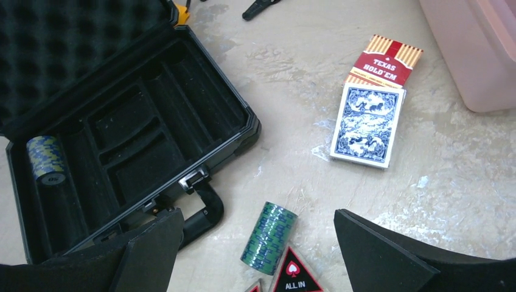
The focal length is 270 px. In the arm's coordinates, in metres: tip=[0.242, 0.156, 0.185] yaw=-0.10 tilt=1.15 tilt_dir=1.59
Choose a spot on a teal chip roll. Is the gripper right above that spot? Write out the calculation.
Teal chip roll: pixel (266, 246)
Spot straight below the gripper: (297, 238)
Error right in the image ≈ -0.028 m
Error up in the image ≈ -0.010 m
Image right, in the arm's axes = (cos(yaw), sin(yaw)) = (cos(-0.10), sin(-0.10)) = (0.995, -0.100)
Image up, in the arm's axes = (-sin(yaw), cos(yaw)) = (0.100, 0.995)
Move = error right × image right + error up × image up = -0.028 × (0.995, -0.100) + (-0.010) × (0.100, 0.995) = (-0.029, -0.007) m
Goal = tip + move = (0.242, 0.156) + (-0.029, -0.007) = (0.213, 0.149) m
Distance to move = √((-0.029)² + (-0.007)²) = 0.030 m
Lined up (within 0.02 m)? 0.030 ≥ 0.02, so no
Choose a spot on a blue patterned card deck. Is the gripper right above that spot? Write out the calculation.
Blue patterned card deck: pixel (371, 103)
Spot straight below the gripper: (297, 238)
Error right in the image ≈ 0.099 m
Error up in the image ≈ 0.140 m
Image right, in the arm's axes = (cos(yaw), sin(yaw)) = (cos(-0.10), sin(-0.10)) = (0.995, -0.100)
Image up, in the arm's axes = (-sin(yaw), cos(yaw)) = (0.100, 0.995)
Move = error right × image right + error up × image up = 0.099 × (0.995, -0.100) + 0.140 × (0.100, 0.995) = (0.113, 0.129) m
Goal = tip + move = (0.242, 0.156) + (0.113, 0.129) = (0.355, 0.285) m
Distance to move = √(0.113² + 0.129²) = 0.171 m
Lined up (within 0.02 m)? 0.171 ≥ 0.02, so no
